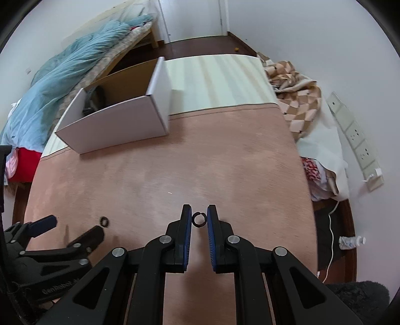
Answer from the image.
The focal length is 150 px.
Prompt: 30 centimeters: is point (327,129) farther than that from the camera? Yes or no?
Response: Yes.

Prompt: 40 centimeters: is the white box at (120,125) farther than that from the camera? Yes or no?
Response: No.

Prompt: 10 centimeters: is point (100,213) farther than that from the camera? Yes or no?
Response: Yes.

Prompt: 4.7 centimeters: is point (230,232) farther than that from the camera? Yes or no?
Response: Yes.

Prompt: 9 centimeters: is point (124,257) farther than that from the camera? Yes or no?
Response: No.

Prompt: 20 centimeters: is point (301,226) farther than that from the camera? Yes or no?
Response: No.

